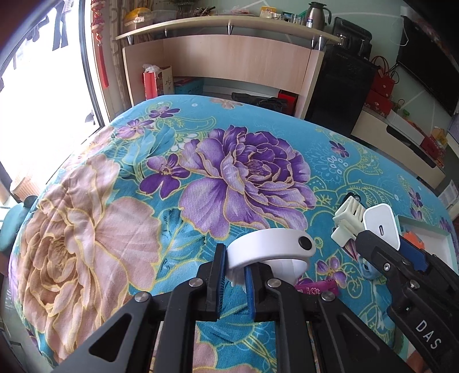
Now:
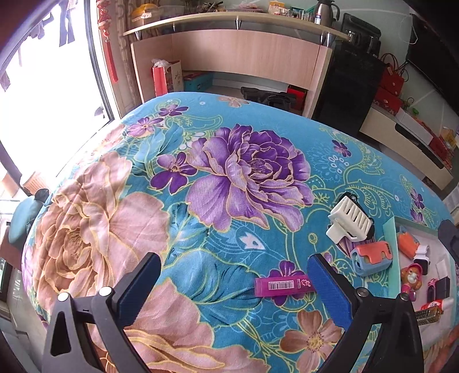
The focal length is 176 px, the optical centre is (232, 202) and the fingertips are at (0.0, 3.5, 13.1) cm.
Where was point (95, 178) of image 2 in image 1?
[81, 183]
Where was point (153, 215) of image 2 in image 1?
[143, 222]
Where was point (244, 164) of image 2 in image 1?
[240, 165]
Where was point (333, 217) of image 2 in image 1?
[339, 219]
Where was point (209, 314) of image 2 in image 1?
[211, 332]
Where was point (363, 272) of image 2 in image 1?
[371, 275]
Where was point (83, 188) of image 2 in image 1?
[68, 193]
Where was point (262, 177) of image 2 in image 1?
[260, 179]
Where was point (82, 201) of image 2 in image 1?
[67, 207]
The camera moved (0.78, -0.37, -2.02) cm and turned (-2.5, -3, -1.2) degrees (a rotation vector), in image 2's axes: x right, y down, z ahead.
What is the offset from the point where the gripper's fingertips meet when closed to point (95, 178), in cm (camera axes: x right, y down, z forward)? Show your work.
Match in image 1: (81, 183)
Lens distortion: too large to triangulate
Depth by eye ~ 21.2 cm
Right of the camera ~ -21.3 cm
Down from the camera ~ -3.7 cm
Offset = (right, down, depth) - fingertips = (-21.3, -3.7, 21.2) - (0.0, 3.5, 13.1) = (-21.3, -7.2, 8.1) cm
Between the fingers? no
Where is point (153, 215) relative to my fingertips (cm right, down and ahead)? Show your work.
Match in image 1: (143, 222)
Lens distortion: small
Corrected for the turn = (143, 222) rotated by (2.5, 3, 1.2) degrees = (154, 212)
Parallax in y = 212 - 215 = -3 px, too small to triangulate
Depth by eye ~ 20.0 cm
Right of the camera ~ -9.7 cm
Down from the camera ~ 1.5 cm
Offset = (right, down, depth) - fingertips = (-9.7, 1.5, 20.0) - (0.0, 3.5, 13.1) = (-9.7, -2.0, 6.9) cm
Between the fingers? no
